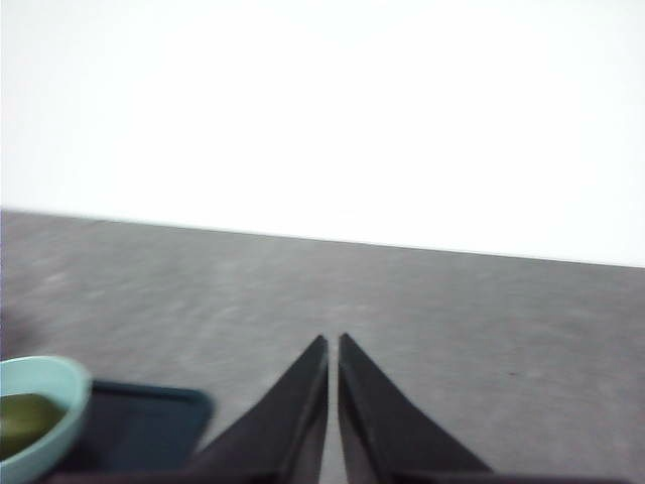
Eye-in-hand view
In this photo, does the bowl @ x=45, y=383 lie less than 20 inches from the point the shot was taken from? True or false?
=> True
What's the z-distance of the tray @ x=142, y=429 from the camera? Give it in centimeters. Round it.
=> Around 40 centimeters
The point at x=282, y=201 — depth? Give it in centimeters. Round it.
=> Around 74 centimeters
